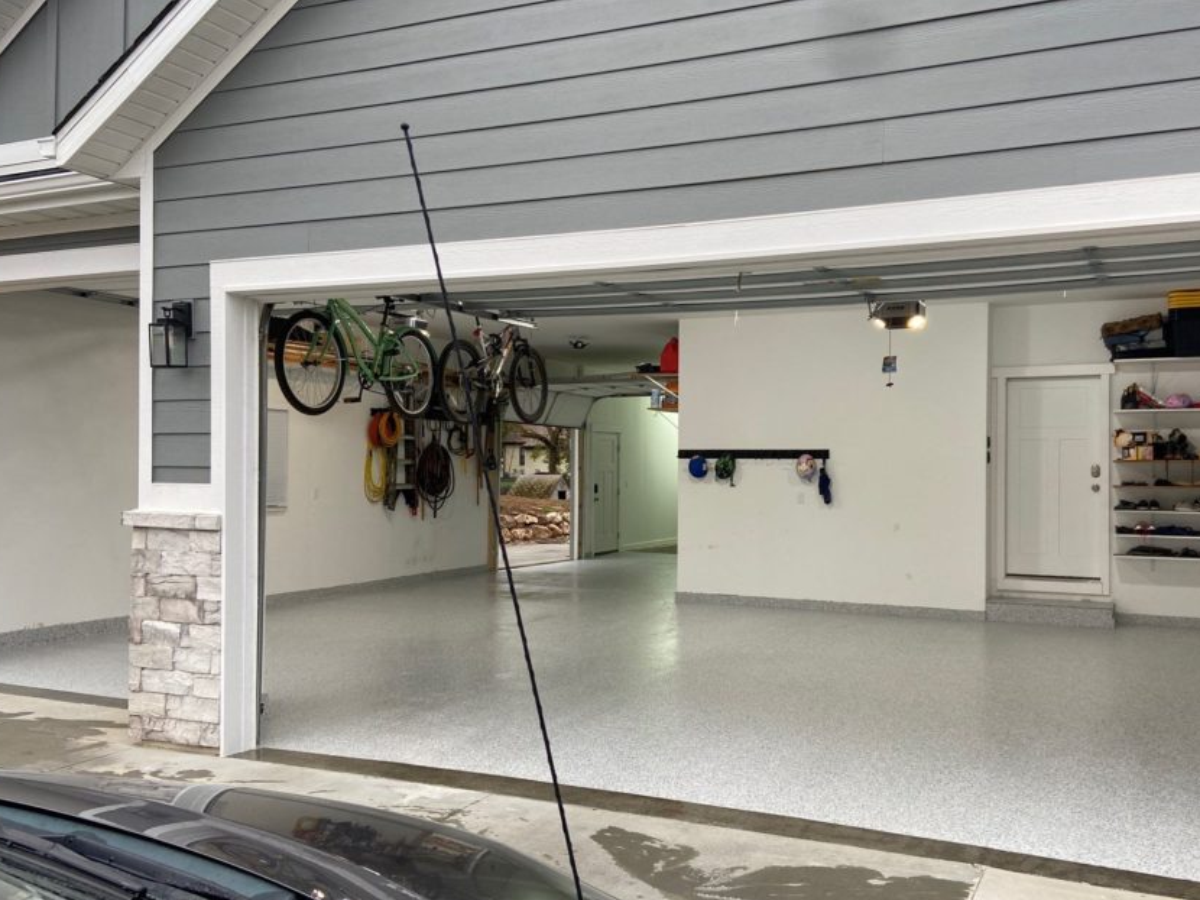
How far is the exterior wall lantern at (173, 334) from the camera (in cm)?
457.8
